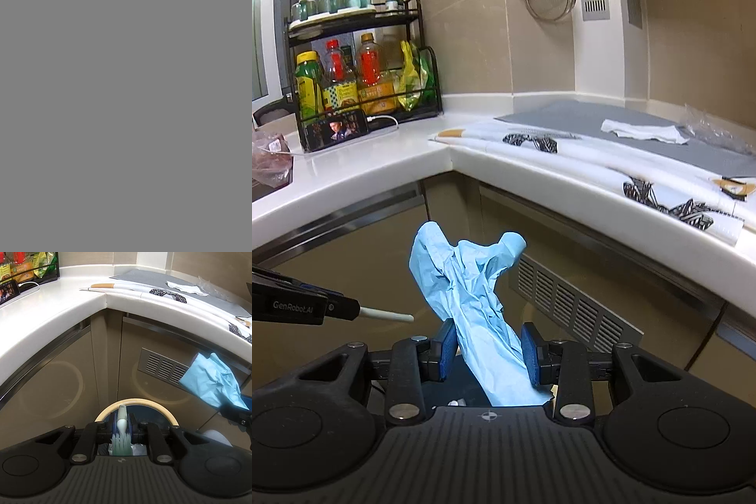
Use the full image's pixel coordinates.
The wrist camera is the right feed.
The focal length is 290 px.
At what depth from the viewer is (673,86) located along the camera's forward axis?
1.911 ft

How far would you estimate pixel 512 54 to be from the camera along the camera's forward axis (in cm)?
53.0

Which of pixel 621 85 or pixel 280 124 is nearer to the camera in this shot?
pixel 621 85

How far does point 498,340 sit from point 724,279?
169 mm

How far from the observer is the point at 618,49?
535 millimetres

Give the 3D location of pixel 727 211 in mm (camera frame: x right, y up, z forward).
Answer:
(180, 34, 180)

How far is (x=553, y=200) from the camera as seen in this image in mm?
289

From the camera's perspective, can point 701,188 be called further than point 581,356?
Yes

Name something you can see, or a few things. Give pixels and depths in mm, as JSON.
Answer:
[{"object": "crumpled blue glove", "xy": [468, 283], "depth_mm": 152}, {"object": "grey mat", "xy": [571, 115], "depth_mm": 540}, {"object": "torn white tissue", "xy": [645, 129], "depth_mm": 450}, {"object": "white countertop", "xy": [369, 167], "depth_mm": 363}]

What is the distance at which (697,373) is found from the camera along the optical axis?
22.2 cm

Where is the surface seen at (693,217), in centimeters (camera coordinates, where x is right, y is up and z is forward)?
(14.3, 2.7, 18.3)

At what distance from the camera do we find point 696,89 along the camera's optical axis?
536 millimetres

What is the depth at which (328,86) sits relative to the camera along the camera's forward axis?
0.563 meters

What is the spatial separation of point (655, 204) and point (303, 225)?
0.406m

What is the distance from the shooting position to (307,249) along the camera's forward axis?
34.0 centimetres

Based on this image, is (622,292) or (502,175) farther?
(502,175)

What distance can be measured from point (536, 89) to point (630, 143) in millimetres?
338

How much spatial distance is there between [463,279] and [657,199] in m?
0.164
